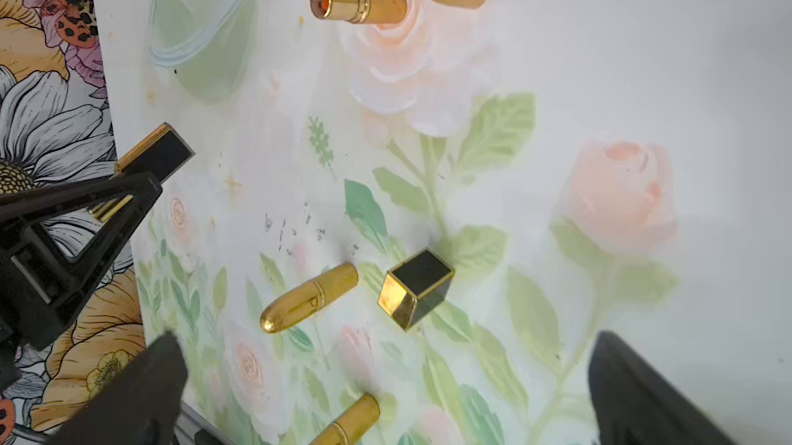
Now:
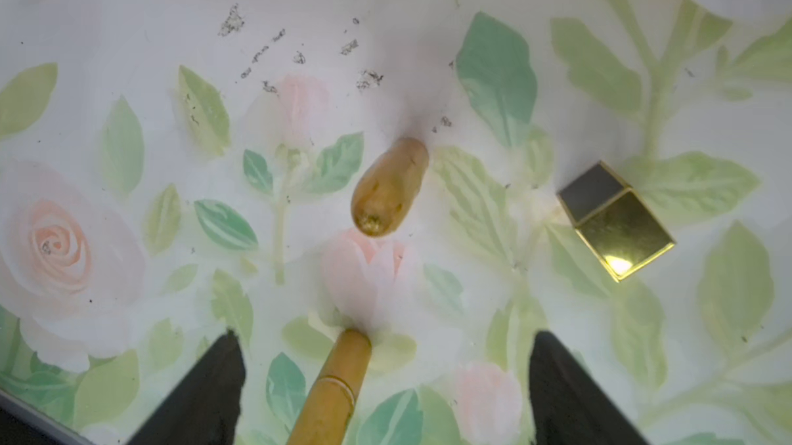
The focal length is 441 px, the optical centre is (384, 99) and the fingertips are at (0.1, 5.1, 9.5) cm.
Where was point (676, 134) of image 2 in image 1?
[452, 217]
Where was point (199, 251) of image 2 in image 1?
[295, 356]
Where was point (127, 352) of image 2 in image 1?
[289, 428]
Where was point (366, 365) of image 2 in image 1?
[378, 417]
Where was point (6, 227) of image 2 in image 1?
[232, 361]
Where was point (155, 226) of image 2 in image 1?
[276, 345]
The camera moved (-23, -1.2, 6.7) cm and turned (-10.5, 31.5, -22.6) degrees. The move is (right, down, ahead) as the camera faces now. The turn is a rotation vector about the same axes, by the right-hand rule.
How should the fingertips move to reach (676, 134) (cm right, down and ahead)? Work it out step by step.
Same point in image 1: (452, 217)
Lens distortion: small
Corrected for the turn = (452, 217) rotated by (10.5, -31.5, 22.6) degrees = (168, 108)
Disparity in x = 168 − 676 = -508 px
Pixels from centre = 168 − 384 = -216 px
Depth = (focal length × move right − pixels from centre × move ahead) ÷ disparity = (441 × (-23) − (-216) × 6.7) ÷ (-508) = (-10143 − (-1447.2)) ÷ (-508) = -8695.8 ÷ (-508) = 17.1 cm
Right of the camera ≈ 11.3 cm
Down from the camera ≈ 1.2 cm
Offset = (right, down, depth) − fingertips = (11.3, 1.2, 17.1) − (0.1, 5.1, 9.5) = (11.2, -3.9, 7.6) cm
Between the fingers? no
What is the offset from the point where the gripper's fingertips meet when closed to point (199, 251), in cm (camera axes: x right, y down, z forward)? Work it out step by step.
Same point in image 1: (295, 356)
Lens distortion: small
Corrected for the turn = (295, 356) rotated by (10.5, -31.5, 22.6) degrees = (-115, 210)
Disparity in x = -115 − 199 = -314 px
Pixels from centre = -115 − 384 = -499 px
Depth = (focal length × move right − pixels from centre × move ahead) ÷ disparity = (441 × (-23) − (-499) × 6.7) ÷ (-314) = (-10143 − (-3343.3)) ÷ (-314) = -6799.7 ÷ (-314) = 21.7 cm
Right of the camera ≈ -9.1 cm
Down from the camera ≈ 7.0 cm
Offset = (right, down, depth) − fingertips = (-9.1, 7.0, 21.7) − (0.1, 5.1, 9.5) = (-9.2, 1.9, 12.2) cm
Between the fingers? no
